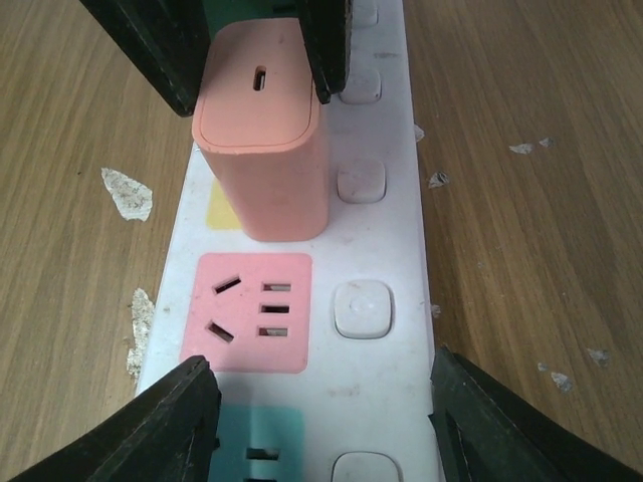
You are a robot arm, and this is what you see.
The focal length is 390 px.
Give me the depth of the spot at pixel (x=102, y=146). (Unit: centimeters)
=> I'd say 18.0 cm.
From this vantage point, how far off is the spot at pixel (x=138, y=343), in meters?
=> Depth: 0.137 m.
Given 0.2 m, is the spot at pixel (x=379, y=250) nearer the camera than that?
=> yes
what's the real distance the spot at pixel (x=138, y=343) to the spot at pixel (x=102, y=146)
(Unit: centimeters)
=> roughly 9.8 cm
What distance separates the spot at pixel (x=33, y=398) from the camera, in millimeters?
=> Maybe 131 mm.
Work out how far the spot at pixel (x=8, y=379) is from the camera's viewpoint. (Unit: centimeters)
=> I'd estimate 13.5 cm.
